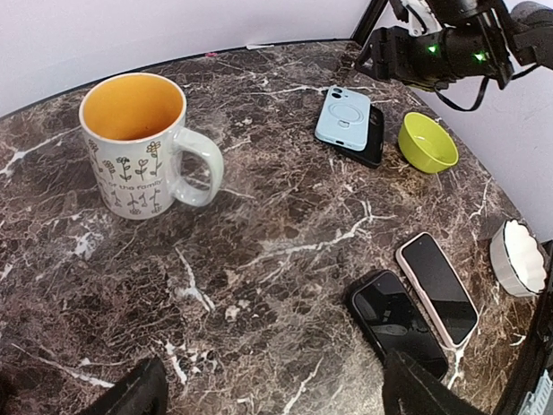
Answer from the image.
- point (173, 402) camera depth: 0.21 meters
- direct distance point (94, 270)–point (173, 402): 0.14 meters
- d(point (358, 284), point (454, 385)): 0.19 meters
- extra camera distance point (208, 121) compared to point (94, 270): 0.14 meters
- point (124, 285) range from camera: 0.25 meters
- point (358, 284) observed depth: 0.33 meters
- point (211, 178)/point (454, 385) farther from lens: point (454, 385)
